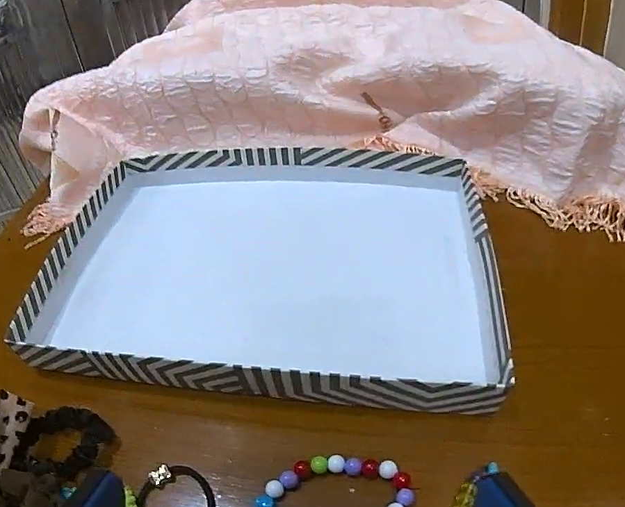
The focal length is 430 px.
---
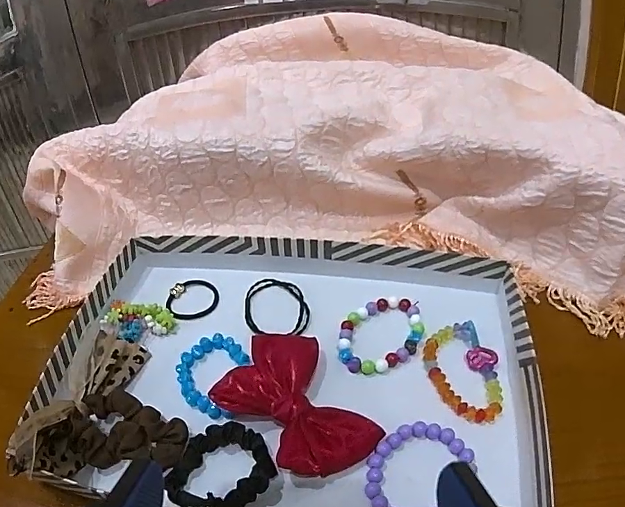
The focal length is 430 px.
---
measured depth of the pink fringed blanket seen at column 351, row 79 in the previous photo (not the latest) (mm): 427
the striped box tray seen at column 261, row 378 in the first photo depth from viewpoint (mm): 219
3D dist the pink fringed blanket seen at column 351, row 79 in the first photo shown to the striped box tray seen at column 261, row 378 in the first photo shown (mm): 335
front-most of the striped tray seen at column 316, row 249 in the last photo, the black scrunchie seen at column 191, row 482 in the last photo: black scrunchie
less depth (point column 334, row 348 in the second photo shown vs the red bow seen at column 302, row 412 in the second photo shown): red bow seen at column 302, row 412 in the second photo shown
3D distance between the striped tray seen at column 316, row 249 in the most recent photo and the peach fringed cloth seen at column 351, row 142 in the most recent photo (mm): 131
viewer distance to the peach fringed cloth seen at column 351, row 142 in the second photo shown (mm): 415
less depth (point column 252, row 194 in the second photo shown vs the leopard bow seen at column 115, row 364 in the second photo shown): leopard bow seen at column 115, row 364 in the second photo shown
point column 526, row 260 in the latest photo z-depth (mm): 369
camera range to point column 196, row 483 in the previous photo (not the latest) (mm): 202
